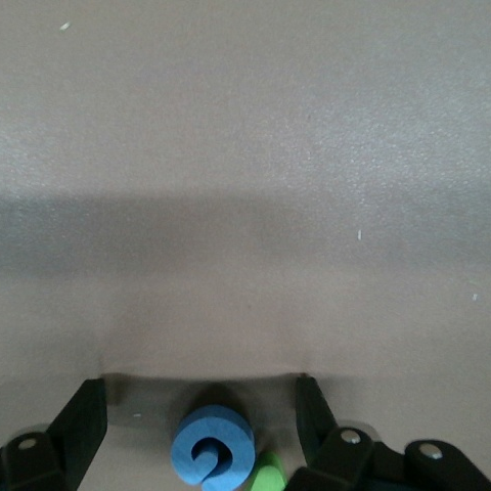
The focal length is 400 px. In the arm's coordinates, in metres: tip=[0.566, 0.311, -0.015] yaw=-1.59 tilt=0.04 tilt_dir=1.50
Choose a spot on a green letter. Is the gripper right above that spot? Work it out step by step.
Green letter: at (267, 476)
Going straight down, the gripper lands at: (200, 391)
Offset right in the picture ≈ 0.026 m
Offset up in the picture ≈ -0.025 m
Picture right, in the arm's axes = (cos(yaw), sin(yaw)) = (cos(-1.59), sin(-1.59)) = (-0.019, -1.000)
Picture up, in the arm's axes = (-sin(yaw), cos(yaw)) = (1.000, -0.019)
Move = offset right × picture right + offset up × picture up = 0.026 × (-0.019, -1.000) + (-0.025) × (1.000, -0.019) = (-0.025, -0.026) m
New position = tip + move = (0.566, 0.311) + (-0.025, -0.026) = (0.541, 0.285) m
Distance to move = √((-0.025)² + (-0.026)²) = 0.036 m
Lined up (within 0.02 m)? 0.036 ≥ 0.02, so no
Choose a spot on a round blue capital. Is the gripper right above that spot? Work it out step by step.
Round blue capital: at (214, 448)
Going straight down, the gripper lands at: (200, 391)
Offset right in the picture ≈ 0.006 m
Offset up in the picture ≈ -0.015 m
Picture right, in the arm's axes = (cos(yaw), sin(yaw)) = (cos(-1.59), sin(-1.59)) = (-0.019, -1.000)
Picture up, in the arm's axes = (-sin(yaw), cos(yaw)) = (1.000, -0.019)
Move = offset right × picture right + offset up × picture up = 0.006 × (-0.019, -1.000) + (-0.015) × (1.000, -0.019) = (-0.015, -0.006) m
New position = tip + move = (0.566, 0.311) + (-0.015, -0.006) = (0.551, 0.305) m
Distance to move = √((-0.015)² + (-0.006)²) = 0.016 m
Lined up (within 0.02 m)? 0.016 < 0.02, so yes
